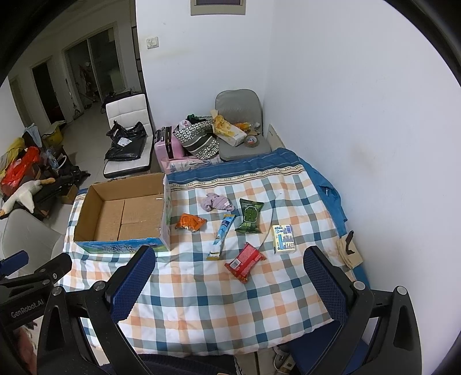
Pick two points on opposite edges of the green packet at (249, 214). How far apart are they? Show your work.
Real span ≈ 11.0 cm
Opposite edges: (247, 232), (252, 200)
Span in pixels = √((252 − 247)² + (232 − 200)²) = 32 px
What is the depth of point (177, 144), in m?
1.29
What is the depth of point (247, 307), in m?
0.43
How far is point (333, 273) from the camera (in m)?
0.08
